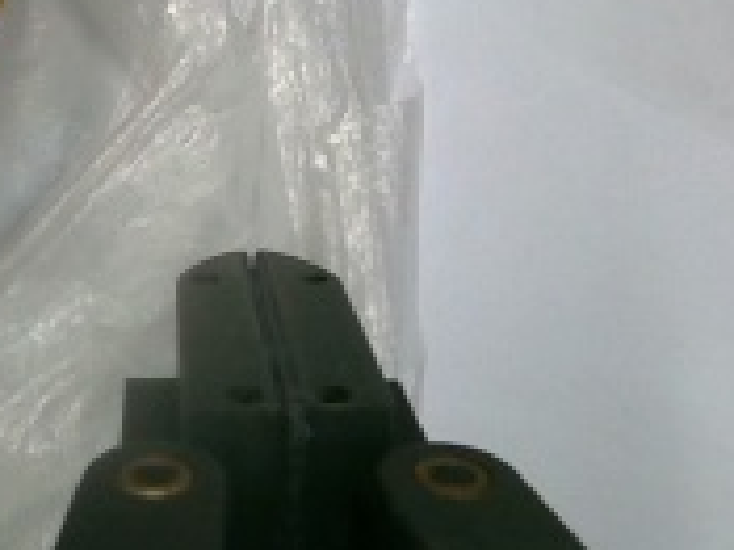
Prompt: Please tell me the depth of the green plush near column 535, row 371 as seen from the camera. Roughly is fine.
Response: Not visible.

Prompt: Find the distance between point column 719, row 275 and the camera. Roughly is fine.
Response: 14cm.

Prompt: Point to the bag, then give the depth in centimeters.
Response: column 262, row 86, 12cm

